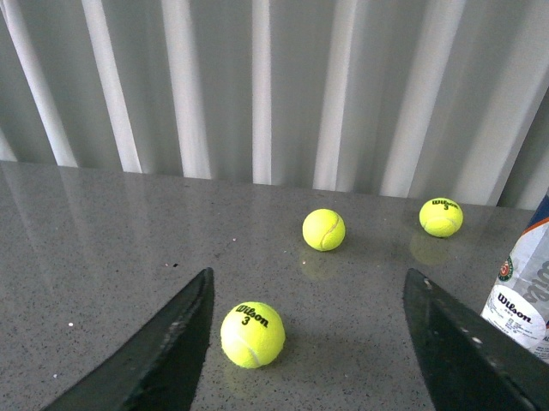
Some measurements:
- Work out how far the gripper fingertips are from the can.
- 0.346 m.
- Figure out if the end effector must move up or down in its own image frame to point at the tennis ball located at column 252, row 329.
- Down.
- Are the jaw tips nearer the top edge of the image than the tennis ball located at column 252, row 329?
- Yes.
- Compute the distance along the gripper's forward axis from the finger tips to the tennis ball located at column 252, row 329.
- 0.161 m.
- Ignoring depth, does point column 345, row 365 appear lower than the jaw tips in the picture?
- Yes.
